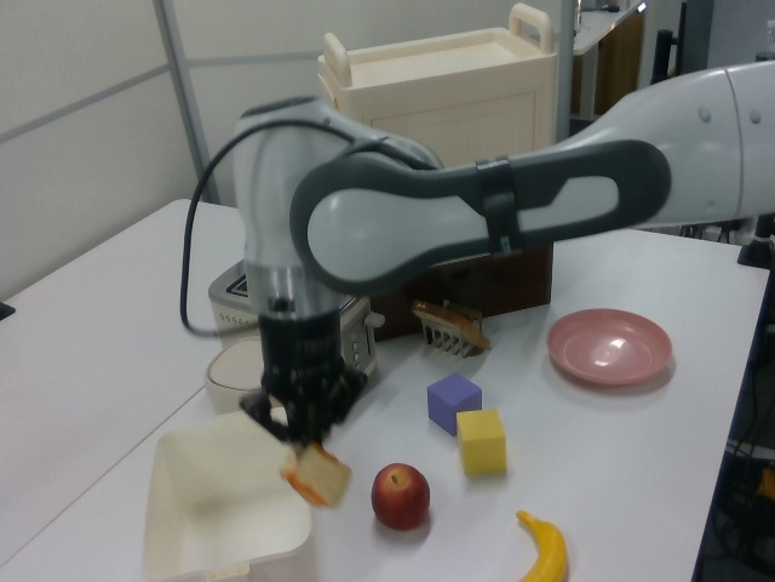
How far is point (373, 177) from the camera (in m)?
0.499
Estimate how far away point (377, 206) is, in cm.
49.5
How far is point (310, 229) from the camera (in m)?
0.508
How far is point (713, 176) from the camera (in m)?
0.500
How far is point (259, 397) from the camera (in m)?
0.680
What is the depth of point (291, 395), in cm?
69.0
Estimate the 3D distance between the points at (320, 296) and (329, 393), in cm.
11.7
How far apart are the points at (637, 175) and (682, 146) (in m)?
0.041
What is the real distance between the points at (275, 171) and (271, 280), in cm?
9.4
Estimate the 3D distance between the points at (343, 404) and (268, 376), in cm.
8.8
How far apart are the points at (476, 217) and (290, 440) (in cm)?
32.2
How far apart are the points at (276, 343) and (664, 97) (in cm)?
37.0
